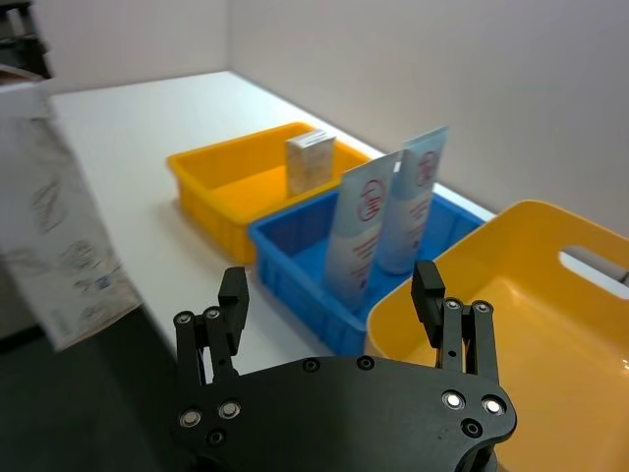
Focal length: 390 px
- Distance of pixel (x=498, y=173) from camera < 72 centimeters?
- yes
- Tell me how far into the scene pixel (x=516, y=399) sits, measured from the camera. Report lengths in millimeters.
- 359 millimeters
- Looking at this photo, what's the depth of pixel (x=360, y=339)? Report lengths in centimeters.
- 33.6 centimeters
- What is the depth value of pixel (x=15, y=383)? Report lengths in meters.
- 1.016 meters
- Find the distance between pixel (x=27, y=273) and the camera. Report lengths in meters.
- 0.137 meters
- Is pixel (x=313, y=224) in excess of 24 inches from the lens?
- no
